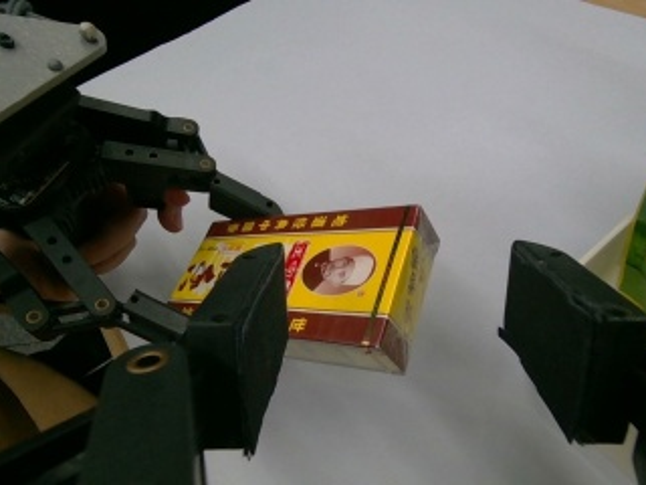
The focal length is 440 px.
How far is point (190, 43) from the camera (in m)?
0.51
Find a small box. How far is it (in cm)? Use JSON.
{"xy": [360, 251], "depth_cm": 16.5}
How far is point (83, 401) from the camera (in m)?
0.28
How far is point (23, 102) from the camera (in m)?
0.13
